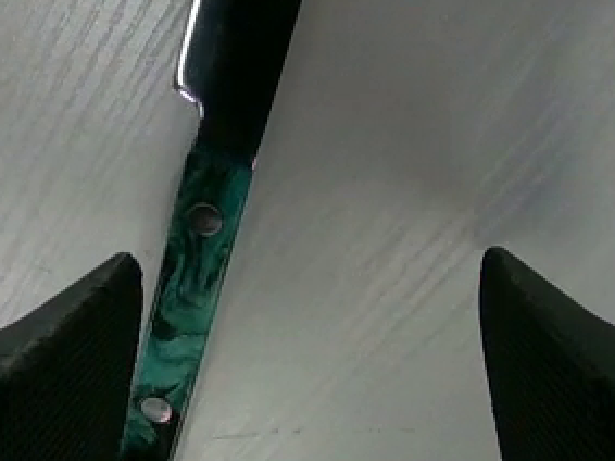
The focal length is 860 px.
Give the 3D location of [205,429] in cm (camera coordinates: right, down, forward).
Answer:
(-2.2, 4.2, 18.5)

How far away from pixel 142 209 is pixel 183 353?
0.031 meters

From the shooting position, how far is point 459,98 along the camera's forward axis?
0.143 metres

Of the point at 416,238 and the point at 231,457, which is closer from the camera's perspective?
the point at 416,238

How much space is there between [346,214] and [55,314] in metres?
0.061

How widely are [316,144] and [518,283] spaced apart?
0.045m

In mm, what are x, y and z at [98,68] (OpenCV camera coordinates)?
(-36, -28, 146)

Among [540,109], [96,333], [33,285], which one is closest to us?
[96,333]

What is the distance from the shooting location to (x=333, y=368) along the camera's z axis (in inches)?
6.84

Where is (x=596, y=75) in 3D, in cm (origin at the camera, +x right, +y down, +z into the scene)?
(4.8, -2.6, 13.8)

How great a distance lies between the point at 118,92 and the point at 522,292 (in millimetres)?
76

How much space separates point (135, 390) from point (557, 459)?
99mm

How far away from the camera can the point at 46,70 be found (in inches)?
5.79

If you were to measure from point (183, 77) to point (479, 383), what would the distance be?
84 mm

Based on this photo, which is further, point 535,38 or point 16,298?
point 16,298

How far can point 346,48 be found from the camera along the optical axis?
0.140 metres

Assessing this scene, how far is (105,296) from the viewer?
123 millimetres

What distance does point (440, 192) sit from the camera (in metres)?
0.152

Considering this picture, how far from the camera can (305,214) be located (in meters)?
0.157

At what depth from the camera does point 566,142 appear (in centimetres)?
14.5

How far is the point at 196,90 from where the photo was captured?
0.479 feet

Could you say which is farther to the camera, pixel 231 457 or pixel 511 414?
pixel 231 457

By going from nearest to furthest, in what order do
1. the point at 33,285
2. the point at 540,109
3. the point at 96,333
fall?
the point at 96,333 < the point at 540,109 < the point at 33,285
